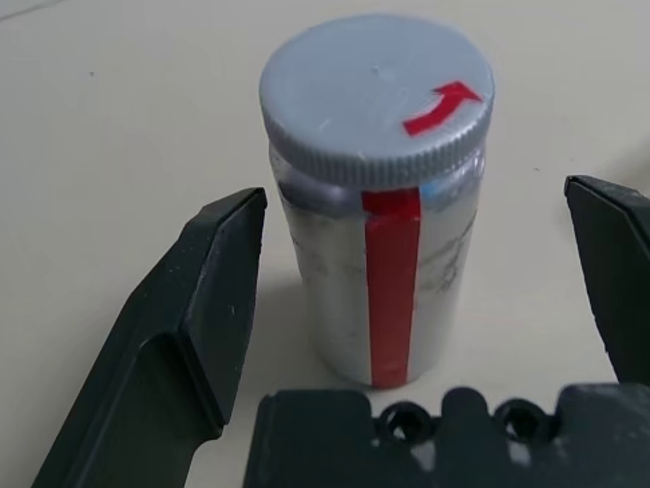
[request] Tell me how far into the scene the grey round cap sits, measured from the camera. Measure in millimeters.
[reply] Looks like 97 mm.
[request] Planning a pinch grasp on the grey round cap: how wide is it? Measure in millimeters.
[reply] About 44 mm across.
